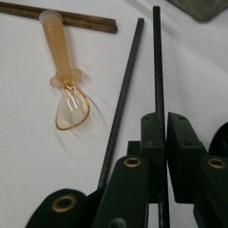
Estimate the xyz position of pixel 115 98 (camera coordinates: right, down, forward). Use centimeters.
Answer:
(0.2, -1.2, 16.5)

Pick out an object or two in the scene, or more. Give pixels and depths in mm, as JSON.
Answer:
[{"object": "small translucent orange spoon", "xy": [59, 51], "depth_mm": 182}]

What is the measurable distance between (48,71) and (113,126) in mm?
82

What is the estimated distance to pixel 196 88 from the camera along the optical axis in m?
0.155

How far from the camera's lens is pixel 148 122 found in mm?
94

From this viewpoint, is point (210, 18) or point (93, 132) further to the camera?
point (210, 18)

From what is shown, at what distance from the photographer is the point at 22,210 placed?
0.460 ft

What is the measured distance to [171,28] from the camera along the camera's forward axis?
0.614ft

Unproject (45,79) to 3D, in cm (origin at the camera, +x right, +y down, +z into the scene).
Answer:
(-5.9, -3.0, 18.7)

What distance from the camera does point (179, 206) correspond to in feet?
0.362

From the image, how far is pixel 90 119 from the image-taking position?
0.162 meters

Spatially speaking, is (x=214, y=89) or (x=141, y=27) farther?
(x=141, y=27)

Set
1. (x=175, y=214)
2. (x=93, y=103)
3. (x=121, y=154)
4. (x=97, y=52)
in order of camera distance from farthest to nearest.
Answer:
(x=97, y=52)
(x=93, y=103)
(x=121, y=154)
(x=175, y=214)

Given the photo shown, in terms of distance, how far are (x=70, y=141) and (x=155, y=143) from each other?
0.094m

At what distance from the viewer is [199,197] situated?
0.067 meters

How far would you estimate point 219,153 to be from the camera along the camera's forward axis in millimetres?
119

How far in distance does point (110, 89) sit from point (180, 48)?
7.2 cm
